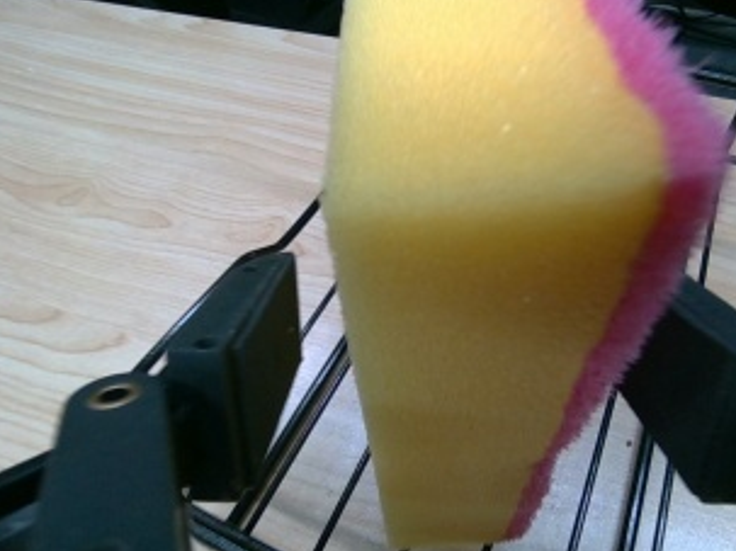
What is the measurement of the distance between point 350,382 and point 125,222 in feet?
0.454

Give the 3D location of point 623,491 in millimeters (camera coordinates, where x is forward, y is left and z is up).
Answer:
(155, -78, -66)

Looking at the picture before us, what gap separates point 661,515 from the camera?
0.149m

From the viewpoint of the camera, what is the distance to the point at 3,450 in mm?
186

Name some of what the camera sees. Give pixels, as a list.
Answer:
- sponge (504, 253)

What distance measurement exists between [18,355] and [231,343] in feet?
0.584

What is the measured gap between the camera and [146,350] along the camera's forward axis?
0.670 feet

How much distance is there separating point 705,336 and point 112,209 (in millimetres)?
253

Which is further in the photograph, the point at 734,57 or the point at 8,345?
the point at 734,57

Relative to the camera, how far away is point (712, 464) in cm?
7.1

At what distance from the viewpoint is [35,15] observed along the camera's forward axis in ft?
1.307

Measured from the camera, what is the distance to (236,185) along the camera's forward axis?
0.259 metres

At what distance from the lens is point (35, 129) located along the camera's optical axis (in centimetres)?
30.7

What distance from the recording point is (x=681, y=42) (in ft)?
4.735

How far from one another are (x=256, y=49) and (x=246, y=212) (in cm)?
14.9

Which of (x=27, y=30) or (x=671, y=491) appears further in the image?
(x=27, y=30)

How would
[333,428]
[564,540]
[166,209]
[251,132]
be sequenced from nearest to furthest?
[564,540] → [333,428] → [166,209] → [251,132]

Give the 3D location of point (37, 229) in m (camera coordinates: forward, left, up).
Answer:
(0.255, 0.151, 0.021)
